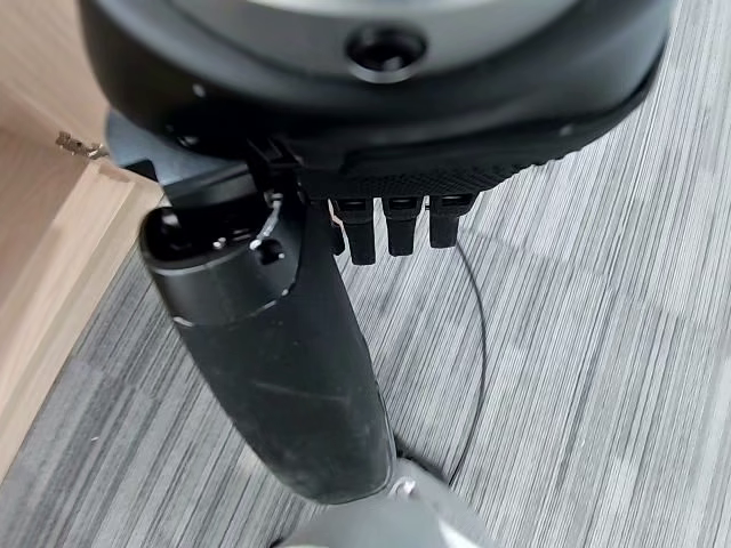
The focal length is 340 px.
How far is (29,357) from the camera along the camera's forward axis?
1.644ft

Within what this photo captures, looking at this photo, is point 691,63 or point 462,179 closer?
point 462,179

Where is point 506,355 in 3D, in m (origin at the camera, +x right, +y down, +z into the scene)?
(0.216, 0.108, 0.524)

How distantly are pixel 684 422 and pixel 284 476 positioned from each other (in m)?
0.638

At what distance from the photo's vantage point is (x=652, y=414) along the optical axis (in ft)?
1.642

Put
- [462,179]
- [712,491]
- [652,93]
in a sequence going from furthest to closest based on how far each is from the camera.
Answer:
1. [652,93]
2. [712,491]
3. [462,179]

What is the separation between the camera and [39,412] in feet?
1.803

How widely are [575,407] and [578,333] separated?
0.108 m

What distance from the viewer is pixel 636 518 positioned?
0.469 metres

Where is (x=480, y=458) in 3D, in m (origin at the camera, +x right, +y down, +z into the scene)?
(0.168, 0.252, 0.498)

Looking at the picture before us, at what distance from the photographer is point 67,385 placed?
0.554 m

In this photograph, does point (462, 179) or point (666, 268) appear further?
point (666, 268)

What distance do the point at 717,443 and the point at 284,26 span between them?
725mm

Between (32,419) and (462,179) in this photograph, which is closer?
(462,179)

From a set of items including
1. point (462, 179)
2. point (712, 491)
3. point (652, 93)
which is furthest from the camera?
point (652, 93)

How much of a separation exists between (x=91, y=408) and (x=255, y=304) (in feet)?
2.141

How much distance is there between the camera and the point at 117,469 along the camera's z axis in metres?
0.521

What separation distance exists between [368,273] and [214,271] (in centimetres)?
49.6

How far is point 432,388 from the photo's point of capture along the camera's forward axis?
515 millimetres

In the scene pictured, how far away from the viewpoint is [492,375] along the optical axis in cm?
52.0

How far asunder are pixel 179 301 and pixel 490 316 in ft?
1.719

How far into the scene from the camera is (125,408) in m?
0.538

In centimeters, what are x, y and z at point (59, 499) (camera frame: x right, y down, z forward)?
(-46.6, 33.0, 52.0)
